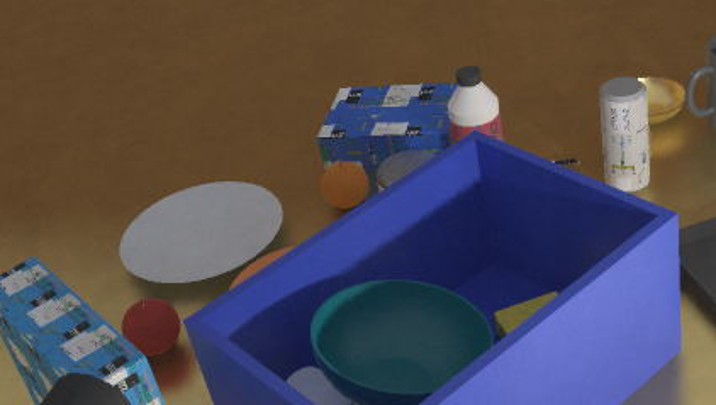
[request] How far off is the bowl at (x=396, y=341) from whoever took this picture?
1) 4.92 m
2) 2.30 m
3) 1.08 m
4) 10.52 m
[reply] 3) 1.08 m
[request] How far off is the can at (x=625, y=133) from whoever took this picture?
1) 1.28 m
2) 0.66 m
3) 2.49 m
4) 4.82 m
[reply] 1) 1.28 m
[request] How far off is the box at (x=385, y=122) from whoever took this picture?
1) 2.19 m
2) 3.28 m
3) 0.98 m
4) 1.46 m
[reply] 4) 1.46 m
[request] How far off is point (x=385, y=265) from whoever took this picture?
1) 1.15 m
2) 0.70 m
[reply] 1) 1.15 m
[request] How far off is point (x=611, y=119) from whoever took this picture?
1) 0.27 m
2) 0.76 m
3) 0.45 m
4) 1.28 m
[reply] 4) 1.28 m
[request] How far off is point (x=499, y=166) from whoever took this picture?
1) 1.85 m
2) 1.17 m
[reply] 2) 1.17 m
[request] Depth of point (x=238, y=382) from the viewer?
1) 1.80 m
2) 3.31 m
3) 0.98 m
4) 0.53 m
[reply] 3) 0.98 m
